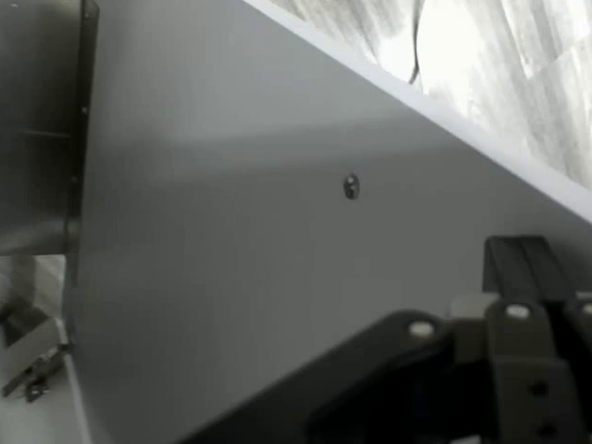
(1) Please identify which of point column 22, row 329 and point column 583, row 5 is nearest the camera.
Solution: Point column 22, row 329.
(2) What is the true 3D distance from point column 583, row 5 to point column 22, row 329, in centimeters? A rough figure will do. Say it as you would aloud.
Solution: Ninety-eight centimetres.
(3) At what distance from the camera does point column 414, row 314 appear, in centimeters? A rough figure will do. Say it as you would aloud.
Solution: Twelve centimetres.
(4) Estimate the distance from the camera to point column 480, row 255. Use centimeters. A rough figure will do. Say it as you would aloud.
Solution: Seventeen centimetres.
(5) Quick one: depth of point column 312, row 402, in centimeters? A rough figure will do. Say it as you would aloud.
Solution: Ten centimetres.
(6) Tell me if point column 454, row 284 is nearer to the camera than 35 centimetres.
Solution: Yes.
(7) How far into the scene is point column 366, row 361, counting from the camera, in centimeters? A rough figure will do. Say it as you would aloud.
Solution: Eleven centimetres.
